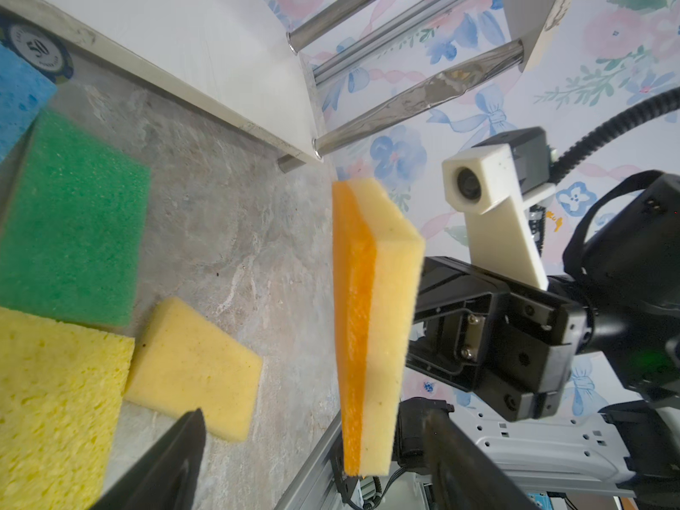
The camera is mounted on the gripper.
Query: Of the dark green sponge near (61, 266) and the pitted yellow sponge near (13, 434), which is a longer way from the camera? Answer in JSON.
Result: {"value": "dark green sponge"}
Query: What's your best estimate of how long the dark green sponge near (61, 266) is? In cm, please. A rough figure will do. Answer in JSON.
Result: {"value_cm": 11}
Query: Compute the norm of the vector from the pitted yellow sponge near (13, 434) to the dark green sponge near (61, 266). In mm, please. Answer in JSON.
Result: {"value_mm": 78}
